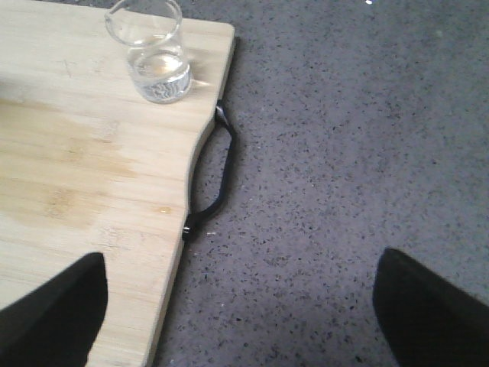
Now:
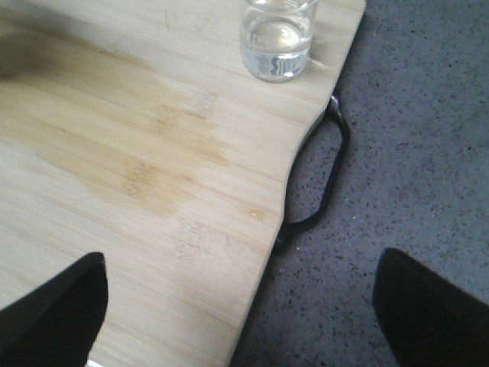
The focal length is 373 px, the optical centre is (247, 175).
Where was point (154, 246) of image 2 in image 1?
[79, 254]
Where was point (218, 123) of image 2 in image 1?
[123, 144]
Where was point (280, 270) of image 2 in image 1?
[195, 253]
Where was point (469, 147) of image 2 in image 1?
[334, 128]
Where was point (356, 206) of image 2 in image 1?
[251, 190]
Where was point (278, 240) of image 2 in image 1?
[186, 227]
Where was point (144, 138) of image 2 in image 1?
[59, 167]
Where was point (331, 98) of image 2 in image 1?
[216, 108]
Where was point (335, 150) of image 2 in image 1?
[228, 149]
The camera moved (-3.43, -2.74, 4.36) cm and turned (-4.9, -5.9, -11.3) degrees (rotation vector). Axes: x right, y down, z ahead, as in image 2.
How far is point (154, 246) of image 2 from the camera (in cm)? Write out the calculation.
Same point in image 1: (79, 254)
Lens distortion: small
Corrected for the turn = (79, 254) rotated by (4.9, 5.9, 11.3) degrees = (116, 190)
Parallax in y = 190 − 246 = -56 px
Pixels from centre = 190 − 175 = 15 px
Depth = (focal length × move down − pixels from centre × move ahead) / parallax = (373 × (-2.74) − 15 × 4.36) / (-56) = (-1022.02 − 65.4) / (-56) = -1087.42 / (-56) = 19.4 cm
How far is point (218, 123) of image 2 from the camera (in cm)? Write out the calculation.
Same point in image 1: (123, 144)
Lens distortion: small
Corrected for the turn = (123, 144) rotated by (4.9, 5.9, 11.3) degrees = (174, 93)
Parallax in x = 174 − 218 = -44 px
Pixels from centre = 174 − 247 = -73 px
Depth = (focal length × move right − pixels from centre × move ahead) / parallax = (373 × (-3.43) − (-73) × 4.36) / (-44) = (-1279.39 − (-318.28)) / (-44) = -961.11 / (-44) = 21.8 cm
